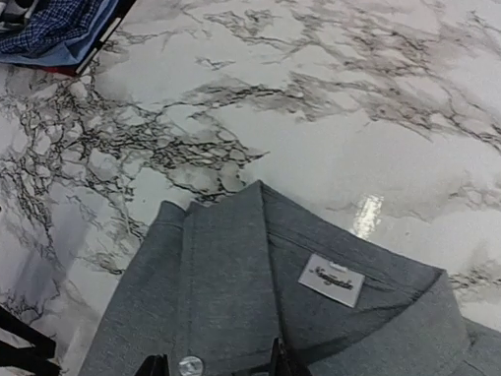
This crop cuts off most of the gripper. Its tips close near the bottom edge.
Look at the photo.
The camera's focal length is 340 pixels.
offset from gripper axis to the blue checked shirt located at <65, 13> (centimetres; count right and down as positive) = (-14.2, -12.9)
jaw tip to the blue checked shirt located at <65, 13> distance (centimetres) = 33.7
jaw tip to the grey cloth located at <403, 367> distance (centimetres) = 11.0
